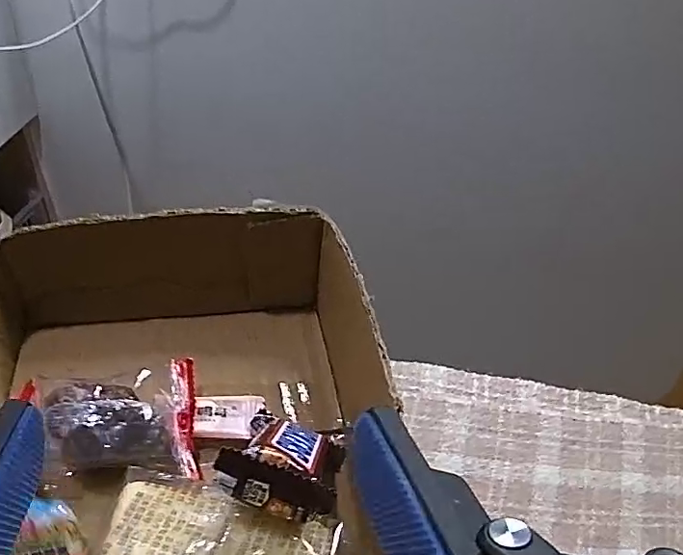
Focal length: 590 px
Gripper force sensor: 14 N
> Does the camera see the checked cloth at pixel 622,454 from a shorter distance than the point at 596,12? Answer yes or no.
yes
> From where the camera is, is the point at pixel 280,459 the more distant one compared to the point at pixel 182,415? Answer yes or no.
no
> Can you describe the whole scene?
An open cardboard box holding several packaged snacks sits beside a checked cloth, in front of a plain grey wall. Two blue gripper fingers reach in from the bottom of the view. Thin cables hang against the wall at the upper left.
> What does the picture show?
A gripper with blue-padded fingers is held over an open container of wrapped snacks.
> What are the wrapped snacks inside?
The wrapped snacks are in a cardboard box.
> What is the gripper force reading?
14 N
